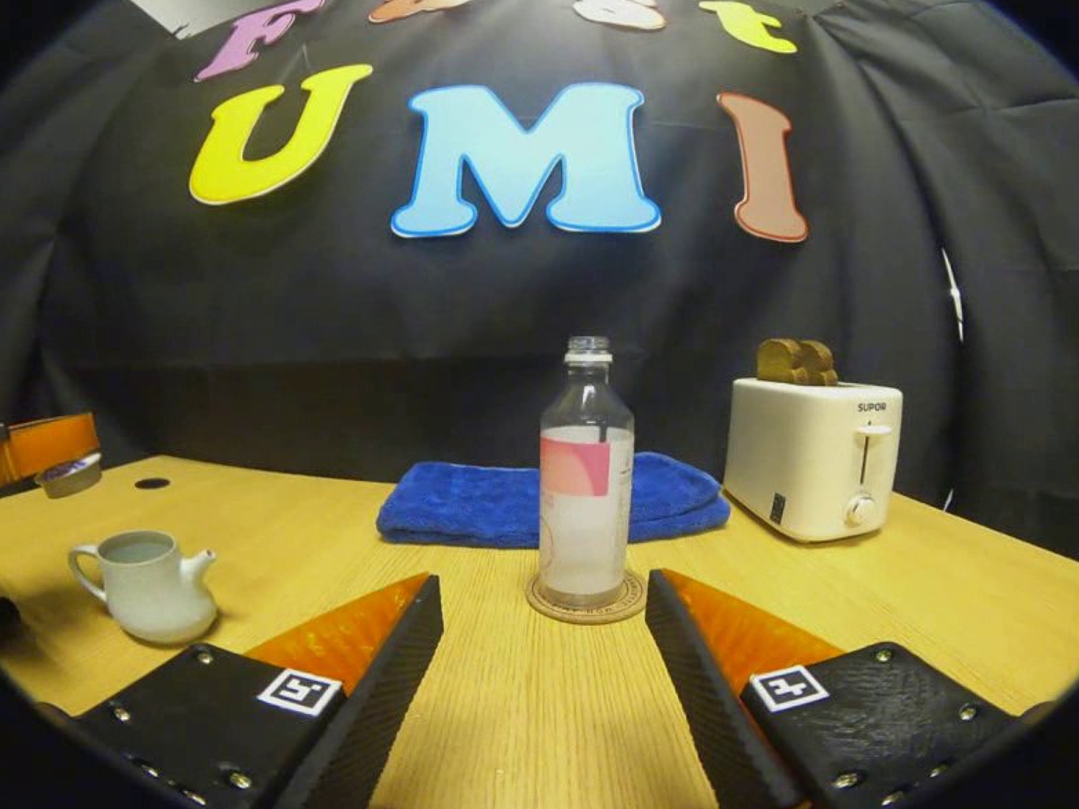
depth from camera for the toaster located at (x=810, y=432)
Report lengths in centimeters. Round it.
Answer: Somewhere near 33 cm.
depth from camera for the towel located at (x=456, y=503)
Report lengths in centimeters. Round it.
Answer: Somewhere near 41 cm.
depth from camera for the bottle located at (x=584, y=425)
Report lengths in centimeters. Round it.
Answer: Somewhere near 25 cm.
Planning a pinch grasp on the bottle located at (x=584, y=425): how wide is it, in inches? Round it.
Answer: It measures about 2 in.
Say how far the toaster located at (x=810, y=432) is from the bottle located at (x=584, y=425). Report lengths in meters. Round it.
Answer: That's roughly 0.23 m.
